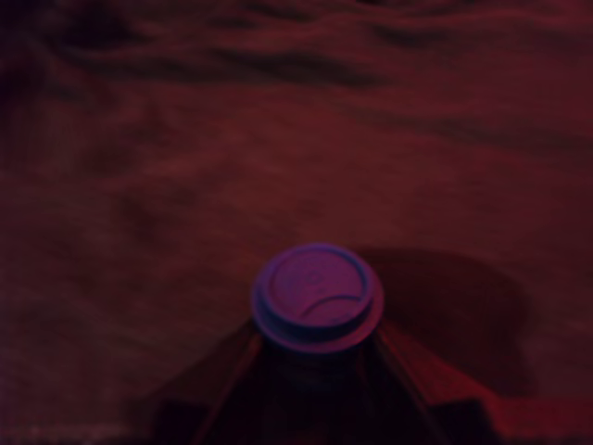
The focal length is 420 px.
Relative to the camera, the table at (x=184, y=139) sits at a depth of 20.7 centimetres.
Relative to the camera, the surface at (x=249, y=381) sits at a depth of 9.5 centimetres.
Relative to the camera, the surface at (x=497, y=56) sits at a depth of 25.1 centimetres.
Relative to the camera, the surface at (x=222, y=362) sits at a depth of 9.2 centimetres.
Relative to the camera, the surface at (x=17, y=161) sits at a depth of 18.5 centimetres.
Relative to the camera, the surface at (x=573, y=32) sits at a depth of 25.5 centimetres.
